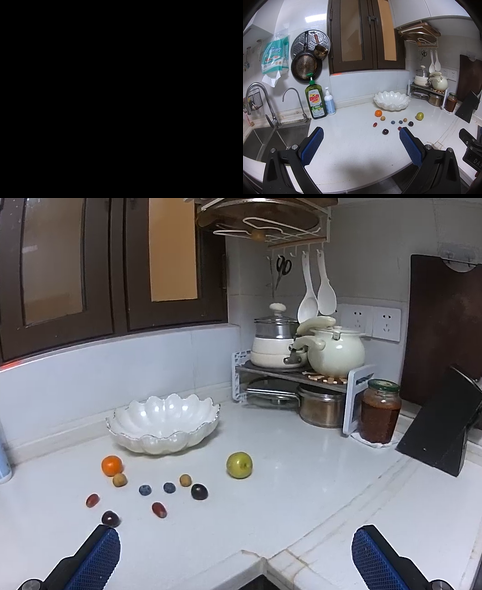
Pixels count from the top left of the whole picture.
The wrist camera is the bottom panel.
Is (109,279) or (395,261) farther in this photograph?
(109,279)

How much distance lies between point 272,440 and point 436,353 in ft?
1.532

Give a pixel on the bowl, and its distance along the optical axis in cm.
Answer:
(164, 421), 75.1 cm

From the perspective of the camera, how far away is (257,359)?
819 mm

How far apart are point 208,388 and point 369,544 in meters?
0.843

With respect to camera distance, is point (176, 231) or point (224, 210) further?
point (176, 231)

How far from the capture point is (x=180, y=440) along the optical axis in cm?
56.6

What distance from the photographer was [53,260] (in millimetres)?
596

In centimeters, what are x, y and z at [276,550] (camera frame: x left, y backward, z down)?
(-5.0, -33.8, 20.9)

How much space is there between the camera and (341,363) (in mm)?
674

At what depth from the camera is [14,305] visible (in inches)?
21.55

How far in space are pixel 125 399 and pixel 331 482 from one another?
22.84 inches

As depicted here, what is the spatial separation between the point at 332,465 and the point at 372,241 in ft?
2.004

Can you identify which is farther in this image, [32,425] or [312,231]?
[312,231]

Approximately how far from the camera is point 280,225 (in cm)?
60.3

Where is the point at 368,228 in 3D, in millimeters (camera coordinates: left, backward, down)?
(-347, -629, -475)

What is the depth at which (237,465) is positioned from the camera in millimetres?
493

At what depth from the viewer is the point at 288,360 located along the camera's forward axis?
0.779 m

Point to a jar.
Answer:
(380, 411)
